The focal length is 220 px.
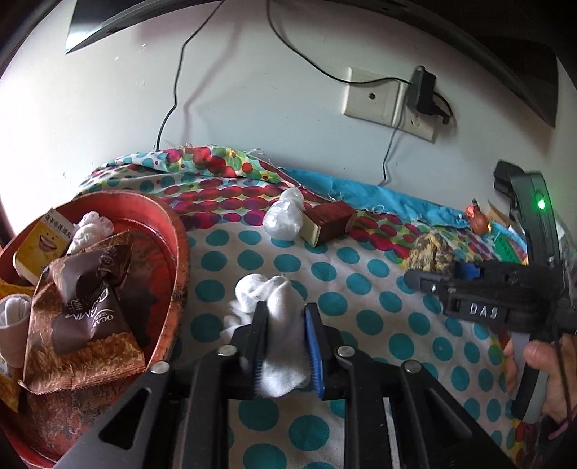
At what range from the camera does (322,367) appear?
72 millimetres

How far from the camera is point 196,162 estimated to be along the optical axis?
0.309 metres

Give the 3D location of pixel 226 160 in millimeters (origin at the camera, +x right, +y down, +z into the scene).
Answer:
(-89, -135, 314)

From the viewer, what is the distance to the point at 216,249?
20.9 centimetres

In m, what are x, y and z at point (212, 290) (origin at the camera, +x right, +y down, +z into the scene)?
(-0.059, 0.034, 0.172)

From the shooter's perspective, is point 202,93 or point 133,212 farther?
point 202,93

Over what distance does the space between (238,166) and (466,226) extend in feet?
1.359

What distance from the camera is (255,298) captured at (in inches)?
4.70

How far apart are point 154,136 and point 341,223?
38.0 cm

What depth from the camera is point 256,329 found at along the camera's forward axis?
0.091 metres

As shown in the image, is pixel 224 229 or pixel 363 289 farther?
pixel 224 229

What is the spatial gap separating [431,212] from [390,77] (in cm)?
23.8

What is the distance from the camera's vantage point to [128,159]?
300 millimetres

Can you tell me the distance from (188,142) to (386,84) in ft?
1.165

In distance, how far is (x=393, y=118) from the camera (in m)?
0.285

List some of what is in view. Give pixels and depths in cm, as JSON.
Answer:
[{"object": "brown box", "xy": [332, 220], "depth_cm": 21.7}, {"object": "white rolled cloth", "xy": [260, 289], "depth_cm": 12.1}, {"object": "ball", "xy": [431, 253], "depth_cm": 16.6}, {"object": "white wad", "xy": [285, 217], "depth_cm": 19.9}]

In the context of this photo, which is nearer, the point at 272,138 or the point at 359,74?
the point at 359,74

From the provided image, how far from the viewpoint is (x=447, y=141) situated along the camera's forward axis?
292 millimetres
